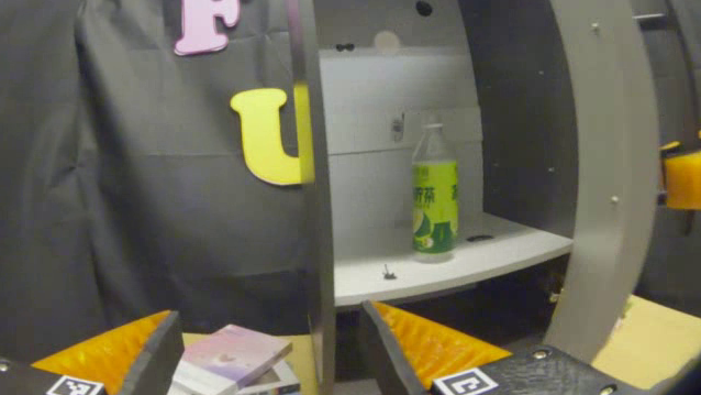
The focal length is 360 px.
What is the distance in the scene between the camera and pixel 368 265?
0.522 metres

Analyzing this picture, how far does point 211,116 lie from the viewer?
0.947 m

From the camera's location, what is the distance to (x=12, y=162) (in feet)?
1.824

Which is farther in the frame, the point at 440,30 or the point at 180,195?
the point at 180,195

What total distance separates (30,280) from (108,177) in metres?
0.429

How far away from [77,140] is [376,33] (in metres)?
0.906

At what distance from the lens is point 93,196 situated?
2.739 feet

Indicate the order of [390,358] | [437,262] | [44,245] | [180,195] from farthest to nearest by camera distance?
[180,195], [44,245], [437,262], [390,358]

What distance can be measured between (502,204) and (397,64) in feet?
1.280

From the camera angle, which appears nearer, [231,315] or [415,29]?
[415,29]

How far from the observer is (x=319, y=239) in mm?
386

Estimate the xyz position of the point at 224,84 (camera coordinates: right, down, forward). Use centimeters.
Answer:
(-37.8, -38.8, 96.4)

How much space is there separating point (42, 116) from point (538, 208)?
1191 mm

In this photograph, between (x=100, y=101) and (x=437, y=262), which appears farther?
(x=100, y=101)

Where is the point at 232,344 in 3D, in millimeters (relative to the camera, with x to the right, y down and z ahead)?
(-226, 374, 675)

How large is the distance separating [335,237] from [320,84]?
15.99 inches

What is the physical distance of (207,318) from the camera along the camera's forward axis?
0.971m

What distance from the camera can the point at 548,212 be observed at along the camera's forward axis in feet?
1.771

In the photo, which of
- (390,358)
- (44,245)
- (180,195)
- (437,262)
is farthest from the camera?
(180,195)

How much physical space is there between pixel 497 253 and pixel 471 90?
0.403 meters

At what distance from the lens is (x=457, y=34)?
68.1 centimetres

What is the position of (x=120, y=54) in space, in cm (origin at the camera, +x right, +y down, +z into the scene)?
(-71.0, -49.2, 83.5)

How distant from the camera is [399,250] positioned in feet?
1.906
